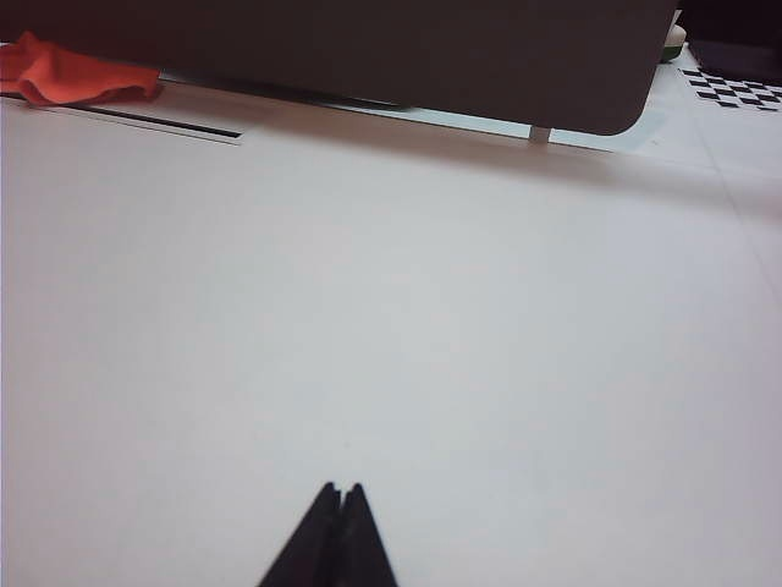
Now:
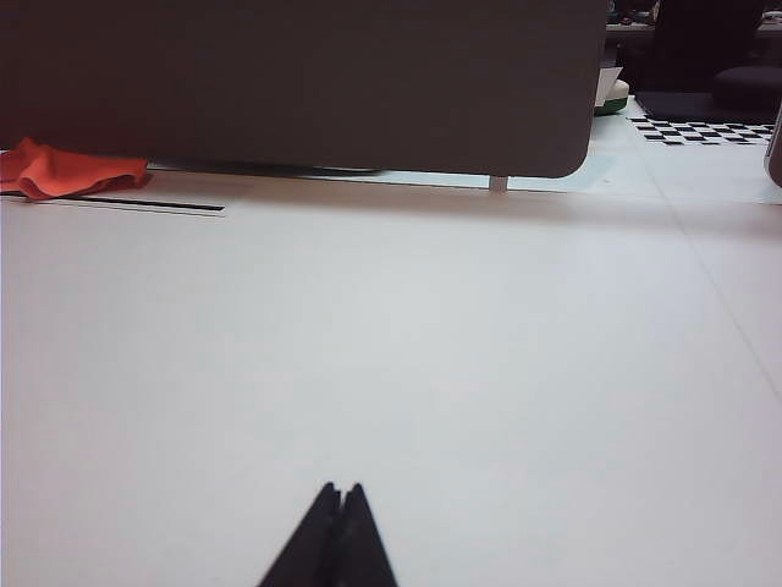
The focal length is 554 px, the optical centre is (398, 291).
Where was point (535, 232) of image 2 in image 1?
[577, 197]
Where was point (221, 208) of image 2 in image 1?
[238, 135]
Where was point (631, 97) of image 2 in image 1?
[685, 45]
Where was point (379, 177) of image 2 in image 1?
[410, 115]
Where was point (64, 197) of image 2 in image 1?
[67, 105]
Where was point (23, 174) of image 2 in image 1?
[24, 75]
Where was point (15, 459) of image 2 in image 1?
[5, 415]
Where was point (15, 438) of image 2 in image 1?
[5, 390]
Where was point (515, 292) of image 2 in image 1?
[552, 267]
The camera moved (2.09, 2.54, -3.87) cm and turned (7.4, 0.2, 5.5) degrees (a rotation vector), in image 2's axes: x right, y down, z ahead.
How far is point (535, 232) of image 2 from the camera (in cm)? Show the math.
Match in image 1: (577, 197)
Lens distortion: small
Without the rotation = (577, 197) rotated by (-7.4, -0.2, -5.5) degrees = (566, 253)
Disparity in x = 566 - 535 = 31 px
Pixels from centre = 566 - 398 = 168 px
Depth = (focal length · move right - pixels from centre · move ahead) / disparity = (554 · 2.09 - 168 · (-3.87)) / 31 = (1157.86 - (-650.16)) / 31 = 1808.02 / 31 = 58.3 cm
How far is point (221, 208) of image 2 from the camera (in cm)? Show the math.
Match in image 1: (238, 135)
Lens distortion: small
Without the rotation = (238, 135) rotated by (-7.4, -0.2, -5.5) degrees = (230, 225)
Disparity in y = 225 - 208 = 17 px
Pixels from centre = 225 - 291 = -66 px
Depth = (focal length · move down - pixels from centre · move ahead) / disparity = (554 · 2.54 - (-66) · (-3.87)) / 17 = (1407.16 - 255.42) / 17 = 1151.74 / 17 = 67.7 cm
